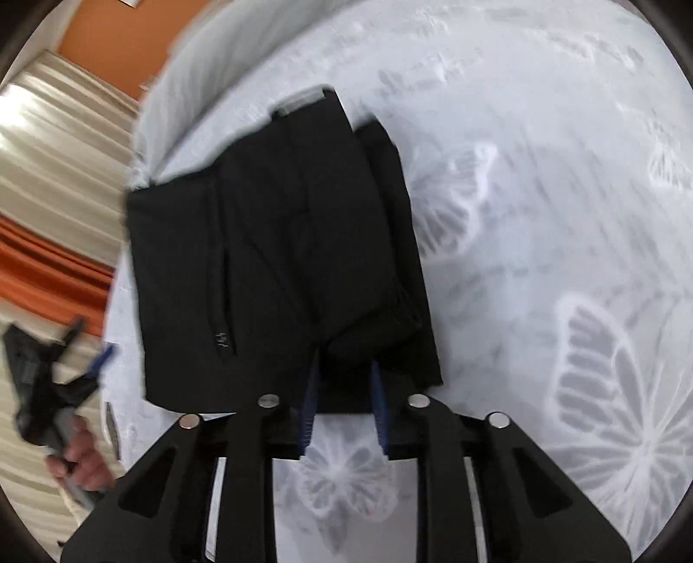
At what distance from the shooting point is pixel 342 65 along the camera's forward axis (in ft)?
0.83

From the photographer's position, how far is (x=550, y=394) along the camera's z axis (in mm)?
76

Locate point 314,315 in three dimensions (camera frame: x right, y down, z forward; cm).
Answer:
(-1.7, 1.9, 14.7)

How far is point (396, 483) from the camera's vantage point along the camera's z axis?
0.319 ft

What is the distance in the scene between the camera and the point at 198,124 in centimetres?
66.3

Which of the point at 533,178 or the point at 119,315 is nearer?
the point at 533,178

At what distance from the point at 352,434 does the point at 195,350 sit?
0.16 metres

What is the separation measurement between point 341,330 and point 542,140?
15.3 centimetres

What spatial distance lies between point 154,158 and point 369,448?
1101 millimetres

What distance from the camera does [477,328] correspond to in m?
0.10

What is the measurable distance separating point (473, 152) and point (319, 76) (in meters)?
0.27

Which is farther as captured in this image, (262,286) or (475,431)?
(262,286)

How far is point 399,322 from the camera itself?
0.361 ft

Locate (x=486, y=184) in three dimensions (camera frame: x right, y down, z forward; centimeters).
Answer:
(7.4, -5.1, 11.8)

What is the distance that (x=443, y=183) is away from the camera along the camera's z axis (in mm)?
133

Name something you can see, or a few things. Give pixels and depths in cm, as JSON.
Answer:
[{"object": "bedsheet", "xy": [542, 217], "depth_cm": 9.7}, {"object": "pants", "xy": [260, 260], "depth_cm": 17.8}]

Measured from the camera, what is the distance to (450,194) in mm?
129

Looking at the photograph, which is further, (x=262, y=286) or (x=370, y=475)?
(x=262, y=286)
